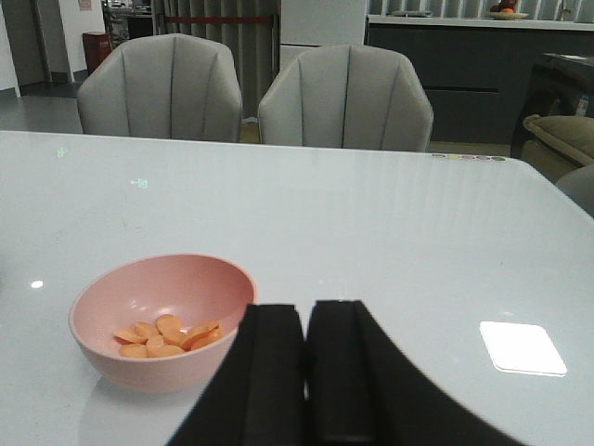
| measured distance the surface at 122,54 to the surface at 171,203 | 90.0 cm |
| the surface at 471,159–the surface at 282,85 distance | 59.6 cm |
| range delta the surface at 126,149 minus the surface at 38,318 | 46.3 cm |
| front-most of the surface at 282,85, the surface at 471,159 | the surface at 471,159 |
